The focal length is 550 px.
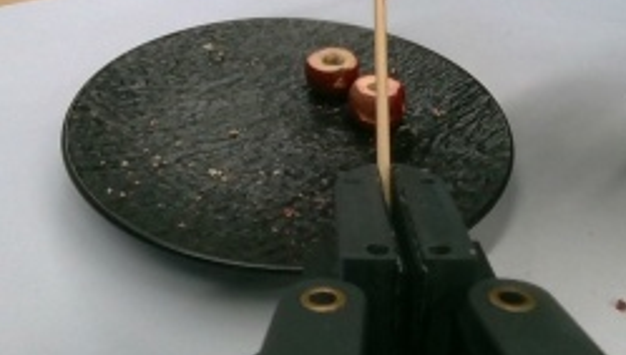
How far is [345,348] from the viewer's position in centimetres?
6.2

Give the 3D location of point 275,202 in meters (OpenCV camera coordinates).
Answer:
(-0.016, 0.011, 0.233)

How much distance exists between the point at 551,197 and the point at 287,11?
0.808 feet

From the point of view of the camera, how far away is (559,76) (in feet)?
1.19

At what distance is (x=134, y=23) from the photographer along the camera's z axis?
0.38 metres

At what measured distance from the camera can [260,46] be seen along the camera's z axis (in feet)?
1.08

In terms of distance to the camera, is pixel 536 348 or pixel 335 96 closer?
pixel 536 348

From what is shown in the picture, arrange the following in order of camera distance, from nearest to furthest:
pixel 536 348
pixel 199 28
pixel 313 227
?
pixel 536 348
pixel 313 227
pixel 199 28

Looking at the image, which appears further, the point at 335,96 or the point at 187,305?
the point at 335,96

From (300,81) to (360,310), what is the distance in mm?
255

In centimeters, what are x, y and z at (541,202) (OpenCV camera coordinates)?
(11.1, 1.2, 26.0)

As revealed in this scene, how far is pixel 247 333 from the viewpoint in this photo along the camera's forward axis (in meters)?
0.19

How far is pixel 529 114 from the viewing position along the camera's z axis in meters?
0.32

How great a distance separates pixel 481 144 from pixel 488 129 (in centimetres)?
1.3

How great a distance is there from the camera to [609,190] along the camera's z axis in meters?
0.27

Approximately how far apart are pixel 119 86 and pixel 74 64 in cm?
7.8

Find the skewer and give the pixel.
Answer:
(378, 31)

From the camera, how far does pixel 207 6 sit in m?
0.41
